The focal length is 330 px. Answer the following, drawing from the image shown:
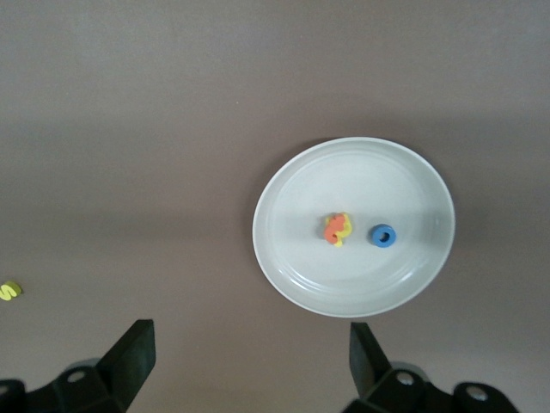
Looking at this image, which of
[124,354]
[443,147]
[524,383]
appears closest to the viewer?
[124,354]

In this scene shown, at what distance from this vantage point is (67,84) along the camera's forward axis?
319 mm

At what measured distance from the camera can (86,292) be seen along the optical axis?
41.1 centimetres

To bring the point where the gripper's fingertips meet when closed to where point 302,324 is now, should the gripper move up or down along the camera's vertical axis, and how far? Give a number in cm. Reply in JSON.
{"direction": "down", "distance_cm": 8.2}

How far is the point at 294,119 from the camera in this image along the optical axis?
0.32 m

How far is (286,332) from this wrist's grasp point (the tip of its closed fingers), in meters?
0.27

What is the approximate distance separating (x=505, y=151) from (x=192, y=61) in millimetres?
307

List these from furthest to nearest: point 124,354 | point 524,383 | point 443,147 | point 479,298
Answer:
point 524,383, point 479,298, point 443,147, point 124,354

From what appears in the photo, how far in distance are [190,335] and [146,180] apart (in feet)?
0.68

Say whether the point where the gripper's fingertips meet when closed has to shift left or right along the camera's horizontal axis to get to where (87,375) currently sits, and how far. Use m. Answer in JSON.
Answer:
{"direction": "left", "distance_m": 0.051}

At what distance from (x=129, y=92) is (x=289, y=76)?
0.15m

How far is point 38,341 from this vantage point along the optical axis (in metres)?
0.45

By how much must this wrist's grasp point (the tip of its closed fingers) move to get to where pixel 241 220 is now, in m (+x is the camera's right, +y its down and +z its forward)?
(-0.028, -0.046, 0.196)

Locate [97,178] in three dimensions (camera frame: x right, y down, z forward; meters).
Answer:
(-0.192, -0.031, 0.353)

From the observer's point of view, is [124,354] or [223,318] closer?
[124,354]

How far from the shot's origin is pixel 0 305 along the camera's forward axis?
42.9 cm

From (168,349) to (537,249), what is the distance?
1.473 feet

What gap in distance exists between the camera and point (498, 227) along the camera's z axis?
341 millimetres

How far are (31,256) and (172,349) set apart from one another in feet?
0.68

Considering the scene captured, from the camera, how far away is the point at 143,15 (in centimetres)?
29.3

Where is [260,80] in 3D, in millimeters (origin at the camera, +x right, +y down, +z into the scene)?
(-15, -118, 306)

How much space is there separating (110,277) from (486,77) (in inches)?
17.69

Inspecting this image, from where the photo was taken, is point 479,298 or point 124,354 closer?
point 124,354

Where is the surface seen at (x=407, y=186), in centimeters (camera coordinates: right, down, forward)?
(12.8, -2.1, 32.6)

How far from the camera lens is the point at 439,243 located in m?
0.33

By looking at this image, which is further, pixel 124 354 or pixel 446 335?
pixel 446 335

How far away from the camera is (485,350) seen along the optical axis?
0.40 m
